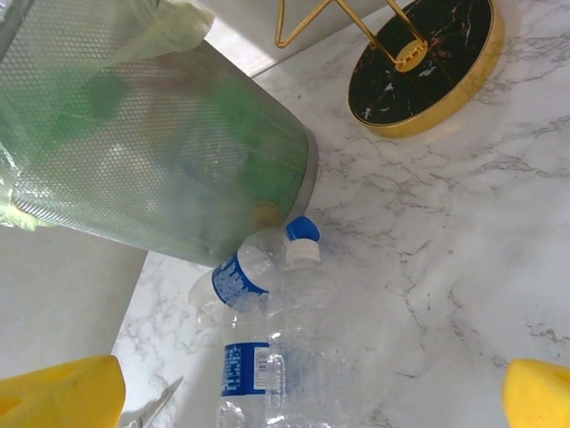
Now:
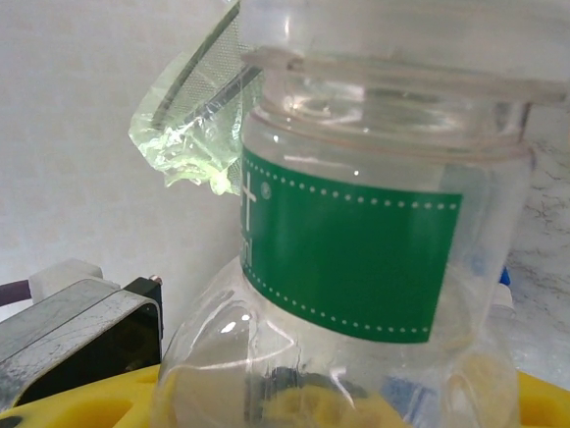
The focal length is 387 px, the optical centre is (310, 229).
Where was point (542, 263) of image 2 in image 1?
[344, 214]
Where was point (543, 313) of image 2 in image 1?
[347, 256]
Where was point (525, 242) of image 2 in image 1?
[332, 200]
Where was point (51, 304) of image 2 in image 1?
out of view
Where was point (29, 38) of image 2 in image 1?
out of view
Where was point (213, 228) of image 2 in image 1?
[98, 268]
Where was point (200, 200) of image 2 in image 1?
[76, 244]
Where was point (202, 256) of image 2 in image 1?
[94, 299]
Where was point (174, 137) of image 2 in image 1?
out of view
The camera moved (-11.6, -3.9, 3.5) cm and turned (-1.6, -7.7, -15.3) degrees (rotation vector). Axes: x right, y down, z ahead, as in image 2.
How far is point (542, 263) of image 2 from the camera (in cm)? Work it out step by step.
Match in image 1: (344, 214)
Lens distortion: small
Corrected for the turn = (344, 214) rotated by (1.6, 7.7, 15.3) degrees = (401, 220)
Disparity in x = 401 - 542 = -141 px
Pixels from centre = 401 - 310 = 91 px
Depth = (focal length · move right - pixels from centre · move ahead) / disparity = (387 · (-11.6) - 91 · 3.5) / (-141) = (-4489.2 - 318.5) / (-141) = -4807.7 / (-141) = 34.1 cm
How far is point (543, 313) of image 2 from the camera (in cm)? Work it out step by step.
Match in image 1: (347, 256)
Lens distortion: small
Corrected for the turn = (347, 256) rotated by (1.6, 7.7, 15.3) degrees = (392, 262)
Disparity in x = 392 - 543 = -151 px
Pixels from centre = 392 - 310 = 82 px
Depth = (focal length · move right - pixels from centre · move ahead) / disparity = (387 · (-11.6) - 82 · 3.5) / (-151) = (-4489.2 - 287) / (-151) = -4776.2 / (-151) = 31.6 cm
